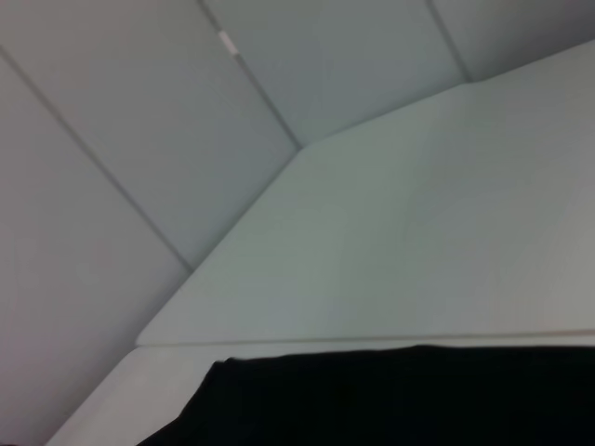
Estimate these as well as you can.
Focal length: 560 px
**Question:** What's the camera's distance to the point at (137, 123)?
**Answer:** 39.2 inches

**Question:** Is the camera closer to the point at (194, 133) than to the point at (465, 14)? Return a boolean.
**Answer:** false

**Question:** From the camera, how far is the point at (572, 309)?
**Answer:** 17.1 inches

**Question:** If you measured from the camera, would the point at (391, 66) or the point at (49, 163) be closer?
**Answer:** the point at (49, 163)

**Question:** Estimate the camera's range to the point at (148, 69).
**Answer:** 40.3 inches

